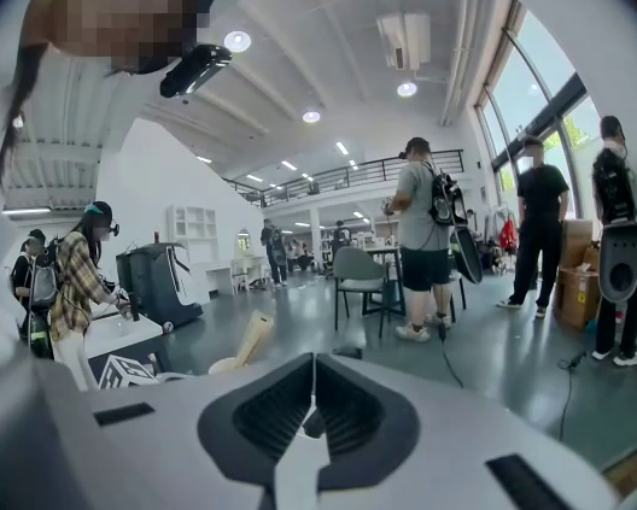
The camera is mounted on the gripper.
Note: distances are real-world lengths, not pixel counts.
distance from the point at column 321, row 111 to the point at column 165, row 258:
7.28 m
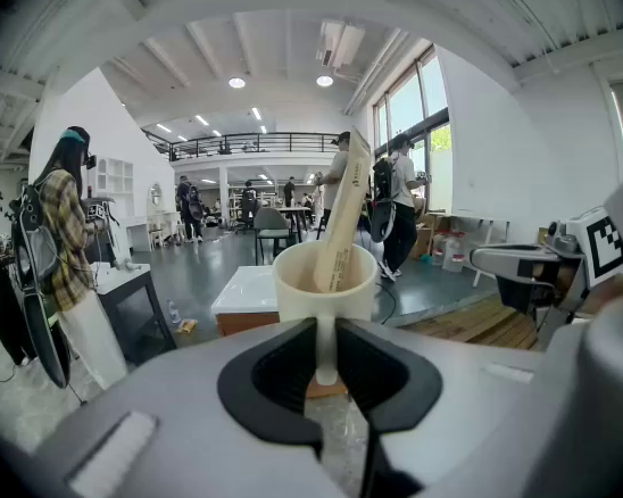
distance from the point at column 184, row 122 to the point at column 435, row 218:
10.16 m
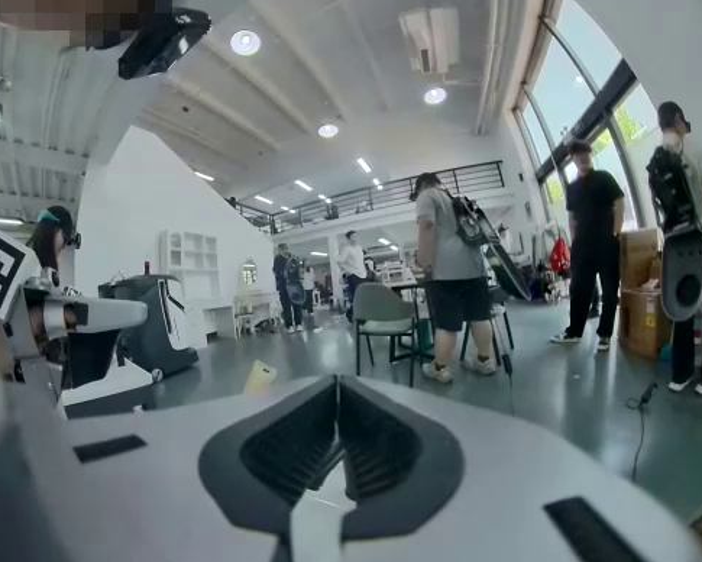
distance from the point at column 225, row 323 to the point at column 203, row 213:
2.05 m
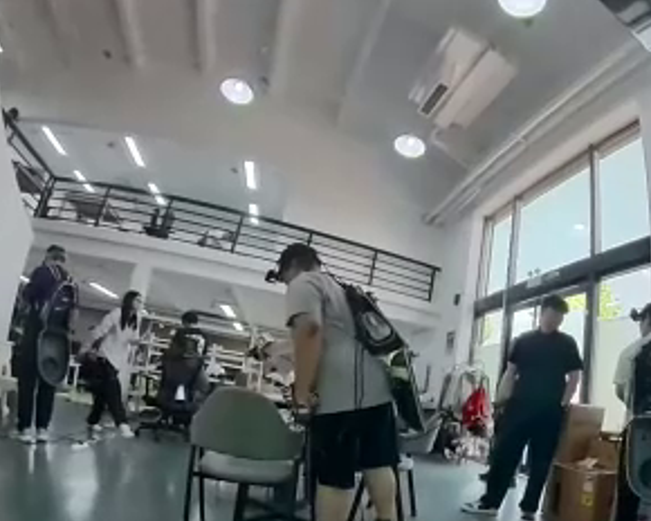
distance from the point at column 479, row 349 to the point at column 353, row 142:
4.99 m
